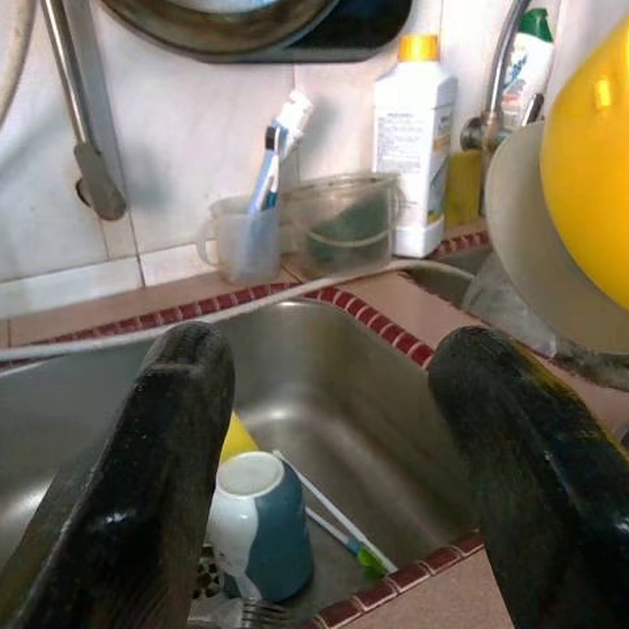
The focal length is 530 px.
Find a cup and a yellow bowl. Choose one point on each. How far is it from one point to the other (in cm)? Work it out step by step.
Cup: at (258, 536), depth ≈ 38.2 cm
Yellow bowl: at (625, 156), depth ≈ 14.5 cm
Offset across the image ≈ 23.8 cm
Depth offset = 38.2 − 14.5 = 23.7 cm
Distance = √(offset across the image² + depth offset²) = √(23.8² + 23.7²) = 33.6 cm
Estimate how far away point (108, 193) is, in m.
0.435
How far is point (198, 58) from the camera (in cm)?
48.2
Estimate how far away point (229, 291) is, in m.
0.544
